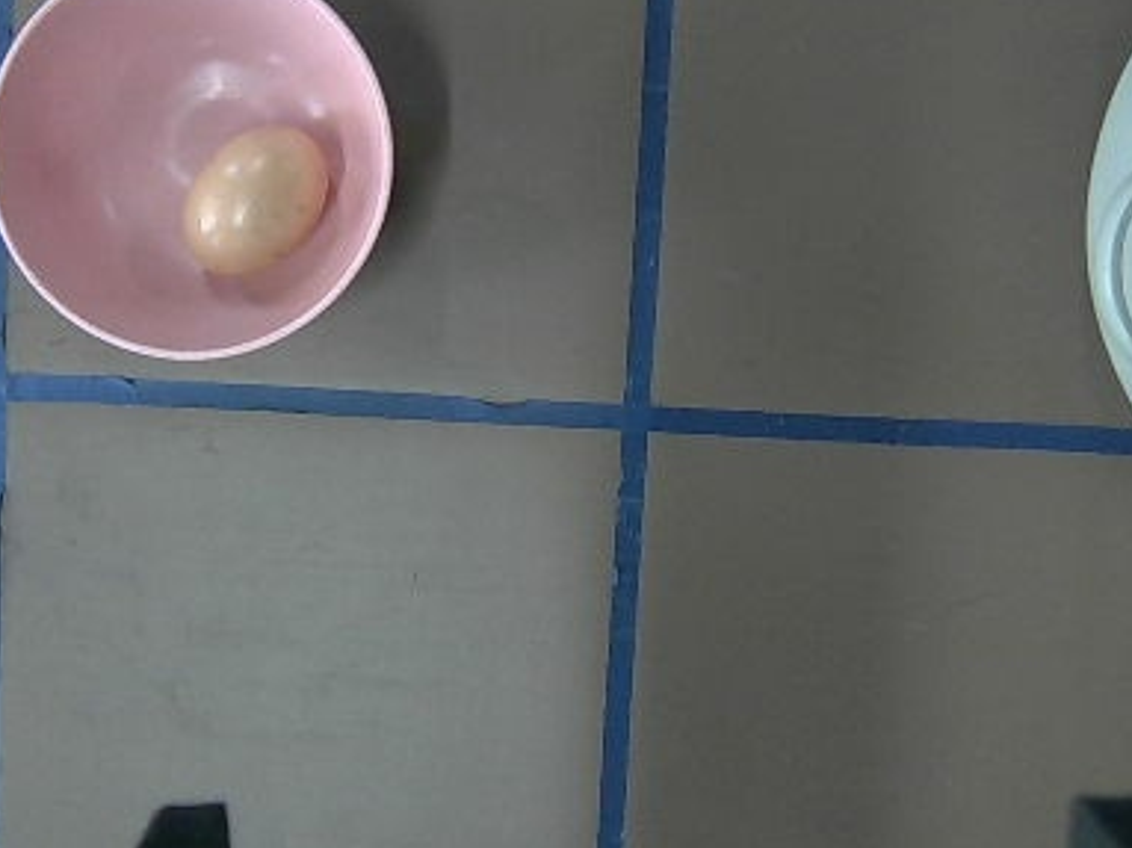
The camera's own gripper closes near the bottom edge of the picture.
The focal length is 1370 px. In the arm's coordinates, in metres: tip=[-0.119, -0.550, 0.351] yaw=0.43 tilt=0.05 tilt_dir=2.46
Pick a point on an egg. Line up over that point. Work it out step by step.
Egg: pixel (255, 199)
Going straight down, the gripper lands at: (588, 437)
Gap right in the picture: about -0.114 m
Gap up in the picture: about 0.087 m
Picture right, in the arm's axes = (cos(yaw), sin(yaw)) = (cos(0.43), sin(0.43)) = (0.909, 0.417)
Picture up, in the arm's axes = (-sin(yaw), cos(yaw)) = (-0.417, 0.909)
Move = gap right * picture right + gap up * picture up = -0.114 * (0.909, 0.417) + 0.087 * (-0.417, 0.909) = (-0.140, 0.032) m
Target = tip + move = (-0.119, -0.550) + (-0.140, 0.032) = (-0.259, -0.518) m
Length of the move = sqrt((-0.140)^2 + 0.032^2) = 0.144 m
Already lined up (within 0.02 m)? 0.144 >= 0.02, so no
